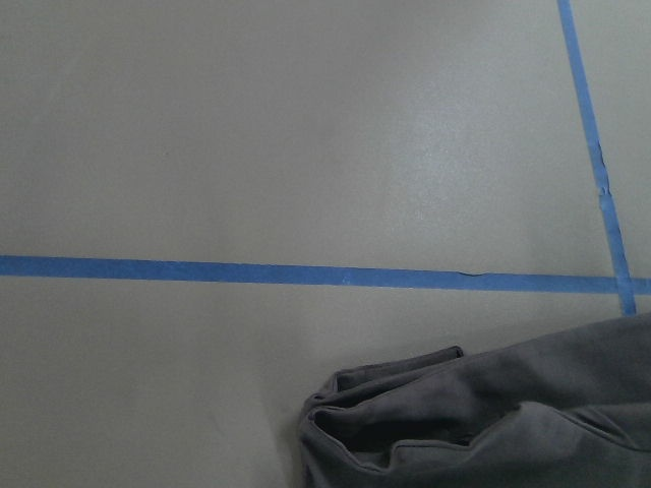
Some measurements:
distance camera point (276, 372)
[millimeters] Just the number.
235
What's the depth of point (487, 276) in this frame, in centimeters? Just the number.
26.7
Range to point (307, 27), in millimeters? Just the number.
300
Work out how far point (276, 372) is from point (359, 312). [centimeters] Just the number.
5.3
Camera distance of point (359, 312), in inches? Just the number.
9.8
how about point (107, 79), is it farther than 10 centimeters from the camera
Yes.
